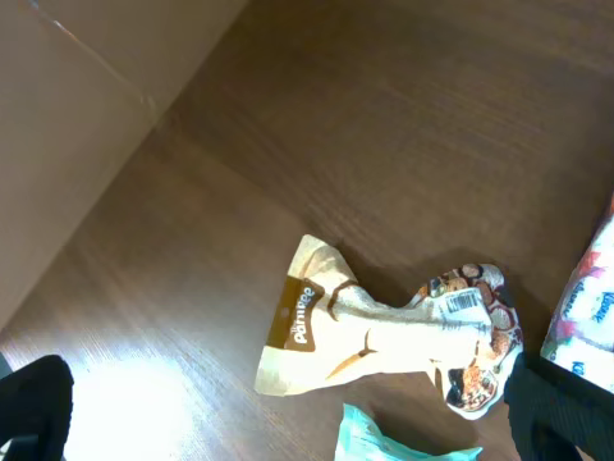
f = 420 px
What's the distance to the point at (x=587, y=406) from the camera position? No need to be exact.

0.07m

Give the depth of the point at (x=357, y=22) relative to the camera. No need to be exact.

0.51m

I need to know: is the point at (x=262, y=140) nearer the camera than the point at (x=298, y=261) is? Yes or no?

no

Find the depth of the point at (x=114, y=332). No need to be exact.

0.50m

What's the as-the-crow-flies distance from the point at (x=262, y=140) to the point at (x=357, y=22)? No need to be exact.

0.19m

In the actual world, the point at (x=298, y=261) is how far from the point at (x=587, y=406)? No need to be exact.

0.34m

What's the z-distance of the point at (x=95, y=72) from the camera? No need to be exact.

0.48m

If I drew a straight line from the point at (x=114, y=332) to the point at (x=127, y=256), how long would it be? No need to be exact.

0.09m

